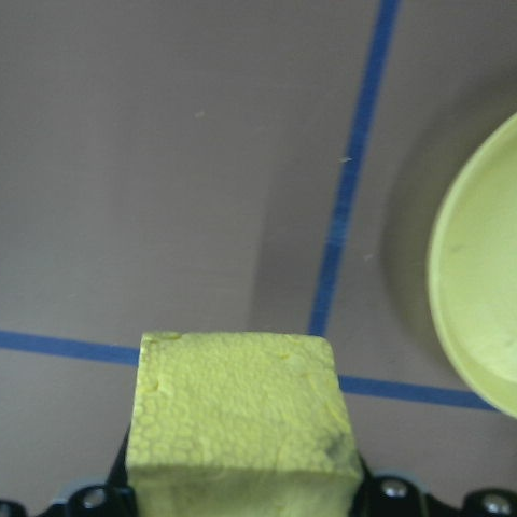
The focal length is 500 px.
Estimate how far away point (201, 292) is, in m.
0.271
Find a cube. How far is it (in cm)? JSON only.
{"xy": [240, 414], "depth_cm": 12.6}
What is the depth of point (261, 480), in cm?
11.5
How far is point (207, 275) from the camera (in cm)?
27.0
